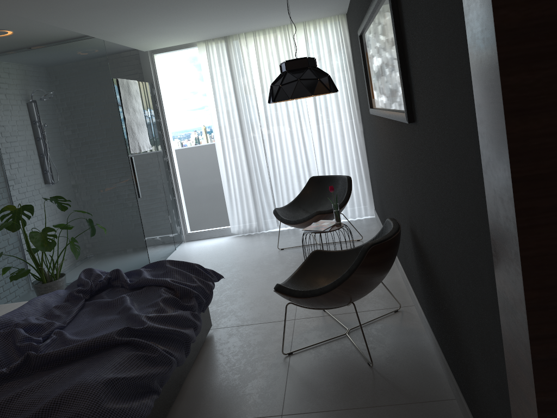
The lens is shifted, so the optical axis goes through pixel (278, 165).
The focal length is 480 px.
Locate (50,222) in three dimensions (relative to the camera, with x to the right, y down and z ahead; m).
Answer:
(-2.47, 0.61, 5.20)

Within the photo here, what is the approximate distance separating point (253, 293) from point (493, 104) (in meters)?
3.73

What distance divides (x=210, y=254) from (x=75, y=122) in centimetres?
206

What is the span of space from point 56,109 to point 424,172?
412 centimetres

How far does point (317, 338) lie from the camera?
10.3 feet

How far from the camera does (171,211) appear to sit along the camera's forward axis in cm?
603

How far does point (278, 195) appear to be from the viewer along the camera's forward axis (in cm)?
605

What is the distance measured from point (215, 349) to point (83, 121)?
9.66 ft

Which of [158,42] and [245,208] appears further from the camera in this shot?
[245,208]

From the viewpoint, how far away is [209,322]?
348cm

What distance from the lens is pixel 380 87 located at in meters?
3.42

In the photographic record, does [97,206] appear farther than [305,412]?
Yes

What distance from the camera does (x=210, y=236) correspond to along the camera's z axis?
248 inches

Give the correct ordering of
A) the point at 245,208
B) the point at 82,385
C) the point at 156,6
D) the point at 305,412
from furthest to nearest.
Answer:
1. the point at 245,208
2. the point at 156,6
3. the point at 305,412
4. the point at 82,385

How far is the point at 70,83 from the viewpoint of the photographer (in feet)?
16.3

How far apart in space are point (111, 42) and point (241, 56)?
5.17ft

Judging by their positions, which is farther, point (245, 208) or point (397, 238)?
point (245, 208)

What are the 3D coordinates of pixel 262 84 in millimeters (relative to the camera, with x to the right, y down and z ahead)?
(-196, -1000, 5861)

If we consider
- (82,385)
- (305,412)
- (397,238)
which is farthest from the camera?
(397,238)

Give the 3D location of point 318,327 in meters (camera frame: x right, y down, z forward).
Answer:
(0.27, 1.10, 3.28)

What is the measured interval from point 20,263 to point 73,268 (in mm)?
562

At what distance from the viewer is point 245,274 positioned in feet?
15.2

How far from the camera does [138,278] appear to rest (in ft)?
10.1
